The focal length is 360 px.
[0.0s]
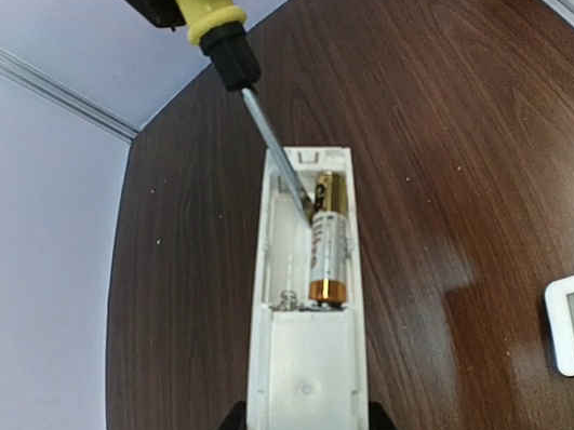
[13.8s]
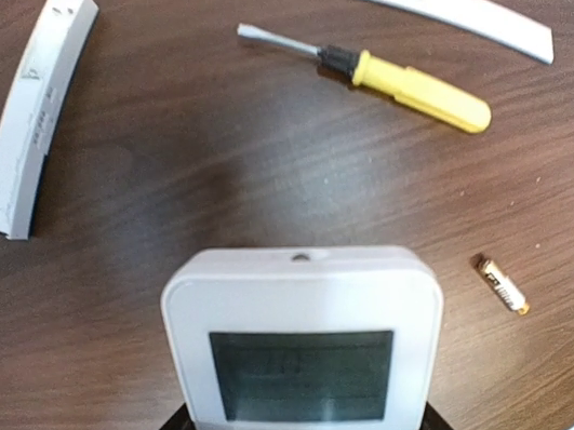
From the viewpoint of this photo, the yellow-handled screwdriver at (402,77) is 0.177 metres away.
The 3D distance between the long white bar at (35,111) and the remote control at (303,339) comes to 0.195 metres.
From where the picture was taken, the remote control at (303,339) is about 0.065 metres away.
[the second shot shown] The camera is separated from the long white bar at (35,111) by 0.167 metres.
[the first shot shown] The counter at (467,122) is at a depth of 0.254 metres.
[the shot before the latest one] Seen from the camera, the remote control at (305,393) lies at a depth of 0.077 metres.
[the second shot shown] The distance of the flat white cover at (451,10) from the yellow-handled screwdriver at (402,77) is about 0.073 metres.
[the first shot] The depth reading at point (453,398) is 0.189 metres.
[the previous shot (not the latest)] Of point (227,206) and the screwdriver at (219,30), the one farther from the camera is point (227,206).
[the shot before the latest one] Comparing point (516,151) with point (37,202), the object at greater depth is point (37,202).
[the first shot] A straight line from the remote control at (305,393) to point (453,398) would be 0.166 metres long.
